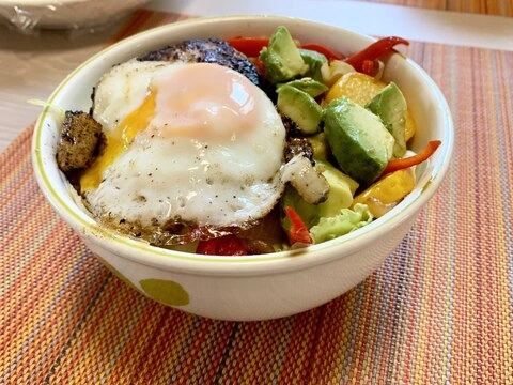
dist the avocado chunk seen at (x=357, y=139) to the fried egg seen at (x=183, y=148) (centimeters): 7.0
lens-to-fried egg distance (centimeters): 32.5
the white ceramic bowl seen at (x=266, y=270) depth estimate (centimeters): 28.1
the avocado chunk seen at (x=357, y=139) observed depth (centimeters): 33.1
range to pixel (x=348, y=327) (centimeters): 33.0
